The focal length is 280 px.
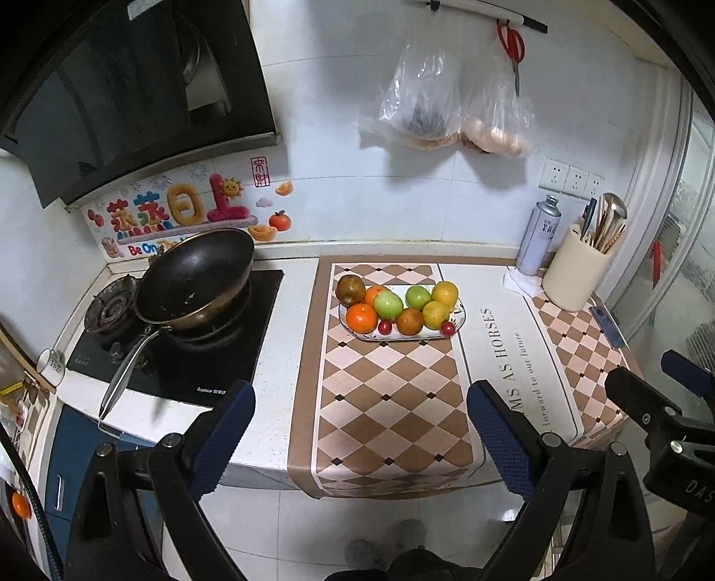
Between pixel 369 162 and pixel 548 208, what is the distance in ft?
1.581

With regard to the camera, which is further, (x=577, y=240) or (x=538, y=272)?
(x=538, y=272)

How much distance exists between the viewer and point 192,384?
0.471m

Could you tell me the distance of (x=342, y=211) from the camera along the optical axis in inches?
26.64

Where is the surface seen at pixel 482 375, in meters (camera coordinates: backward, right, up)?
(-0.491, 0.244, -0.143)

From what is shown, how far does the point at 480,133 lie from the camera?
0.446 metres

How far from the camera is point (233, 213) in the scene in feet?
2.182

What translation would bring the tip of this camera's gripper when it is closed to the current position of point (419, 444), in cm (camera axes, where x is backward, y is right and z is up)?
(-27.4, 10.1, -20.0)

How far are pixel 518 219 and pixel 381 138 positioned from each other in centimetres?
45.0

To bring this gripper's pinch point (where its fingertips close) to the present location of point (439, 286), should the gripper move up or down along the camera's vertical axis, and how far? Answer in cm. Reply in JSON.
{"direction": "up", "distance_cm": 7.1}

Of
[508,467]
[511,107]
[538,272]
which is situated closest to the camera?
[508,467]

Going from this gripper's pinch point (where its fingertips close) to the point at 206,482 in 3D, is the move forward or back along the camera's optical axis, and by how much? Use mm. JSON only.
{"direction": "back", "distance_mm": 66}

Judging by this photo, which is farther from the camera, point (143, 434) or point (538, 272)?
point (538, 272)

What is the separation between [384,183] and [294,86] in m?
0.319

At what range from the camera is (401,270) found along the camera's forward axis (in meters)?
0.716

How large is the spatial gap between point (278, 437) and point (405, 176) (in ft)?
2.033

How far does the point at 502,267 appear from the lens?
2.388ft

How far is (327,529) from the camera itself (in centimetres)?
82.6

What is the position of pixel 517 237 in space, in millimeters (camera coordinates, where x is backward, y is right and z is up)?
(-714, 481, 198)

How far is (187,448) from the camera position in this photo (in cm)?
6.5

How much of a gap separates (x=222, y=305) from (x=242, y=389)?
426 millimetres

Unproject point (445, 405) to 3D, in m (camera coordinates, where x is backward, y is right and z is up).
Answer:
(-0.453, 0.156, -0.185)

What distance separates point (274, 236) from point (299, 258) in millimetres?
95

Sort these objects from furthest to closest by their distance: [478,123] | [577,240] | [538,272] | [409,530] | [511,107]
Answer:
[409,530] > [538,272] > [577,240] > [478,123] > [511,107]

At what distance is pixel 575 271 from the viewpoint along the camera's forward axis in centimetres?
53.0

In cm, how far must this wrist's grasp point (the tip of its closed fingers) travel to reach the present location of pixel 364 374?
38.7

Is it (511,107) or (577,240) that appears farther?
(577,240)
